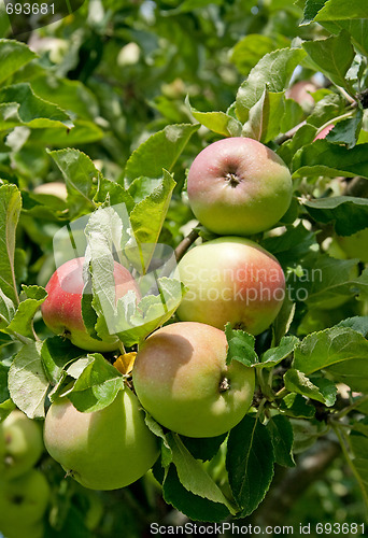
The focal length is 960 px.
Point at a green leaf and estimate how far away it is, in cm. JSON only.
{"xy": [250, 463], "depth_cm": 61.0}
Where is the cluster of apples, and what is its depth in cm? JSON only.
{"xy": [187, 341], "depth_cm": 56.0}
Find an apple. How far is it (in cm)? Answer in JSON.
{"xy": [192, 380], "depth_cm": 55.0}
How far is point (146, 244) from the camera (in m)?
0.62
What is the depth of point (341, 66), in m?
0.66
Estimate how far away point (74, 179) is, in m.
0.67
